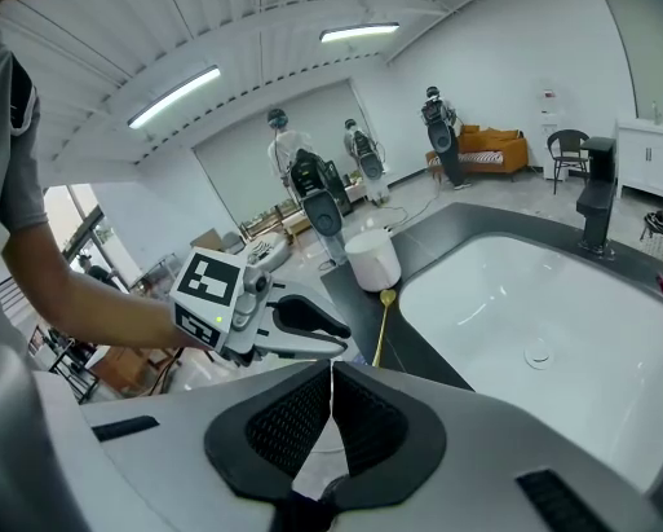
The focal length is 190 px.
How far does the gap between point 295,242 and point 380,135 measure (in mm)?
2839

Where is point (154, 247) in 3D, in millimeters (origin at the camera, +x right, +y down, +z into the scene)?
(-3431, -342, 3017)

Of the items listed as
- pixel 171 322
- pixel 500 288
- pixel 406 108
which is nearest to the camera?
pixel 171 322

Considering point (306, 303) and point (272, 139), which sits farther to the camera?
point (272, 139)

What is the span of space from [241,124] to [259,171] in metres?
0.952

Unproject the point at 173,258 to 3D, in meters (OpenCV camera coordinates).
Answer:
(-2.898, -0.136, 3.024)

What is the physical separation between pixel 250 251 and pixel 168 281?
1.638 meters

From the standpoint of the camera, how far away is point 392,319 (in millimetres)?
293

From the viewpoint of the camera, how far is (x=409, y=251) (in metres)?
0.427

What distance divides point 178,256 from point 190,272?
4185mm

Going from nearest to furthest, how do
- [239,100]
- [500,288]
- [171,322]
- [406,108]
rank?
1. [171,322]
2. [500,288]
3. [239,100]
4. [406,108]

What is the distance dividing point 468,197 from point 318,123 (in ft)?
9.743

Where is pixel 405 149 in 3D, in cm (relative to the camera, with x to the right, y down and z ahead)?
(160.6, -253.8, 373.1)

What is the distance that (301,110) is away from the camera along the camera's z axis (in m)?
3.102

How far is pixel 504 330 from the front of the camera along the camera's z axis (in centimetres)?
24.1

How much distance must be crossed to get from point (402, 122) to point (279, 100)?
255.5 cm

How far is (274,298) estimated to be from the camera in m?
0.229

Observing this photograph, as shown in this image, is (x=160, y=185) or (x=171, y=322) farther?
(x=160, y=185)

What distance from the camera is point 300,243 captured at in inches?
126.85

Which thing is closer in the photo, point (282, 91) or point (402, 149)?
point (282, 91)

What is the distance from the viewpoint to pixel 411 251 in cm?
42.2

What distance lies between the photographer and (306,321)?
0.253 m

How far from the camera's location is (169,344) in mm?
201
